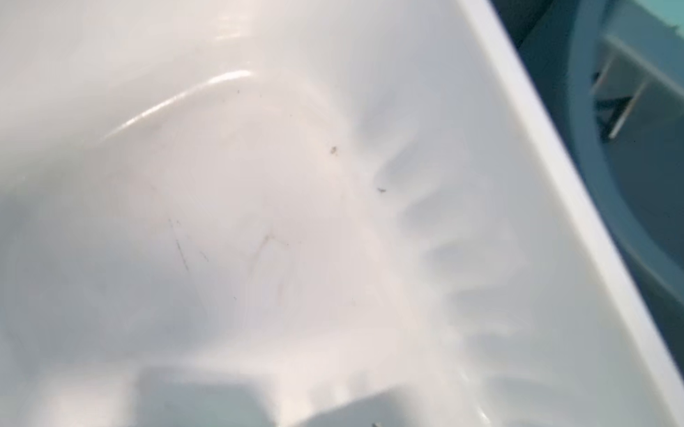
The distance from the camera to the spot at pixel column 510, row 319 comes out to 137mm.
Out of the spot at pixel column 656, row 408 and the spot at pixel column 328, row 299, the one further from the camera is the spot at pixel column 328, row 299.
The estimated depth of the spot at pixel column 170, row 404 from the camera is 139mm.
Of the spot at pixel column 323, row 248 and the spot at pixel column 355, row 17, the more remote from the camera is the spot at pixel column 323, row 248.
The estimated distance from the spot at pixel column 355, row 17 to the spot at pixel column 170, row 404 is 119mm.
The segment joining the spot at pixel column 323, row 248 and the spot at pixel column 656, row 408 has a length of 91mm.
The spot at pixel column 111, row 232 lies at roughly 141mm from the camera.
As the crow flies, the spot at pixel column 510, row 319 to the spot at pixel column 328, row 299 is 54mm.
